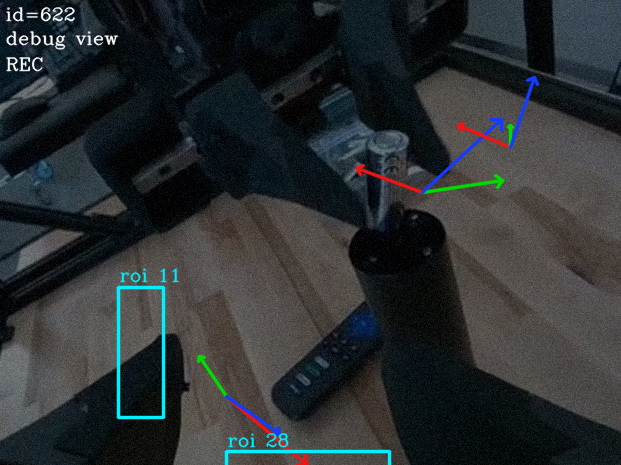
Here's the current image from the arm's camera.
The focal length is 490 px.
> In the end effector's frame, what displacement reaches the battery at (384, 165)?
Right 35 mm; up 33 mm; forward 61 mm
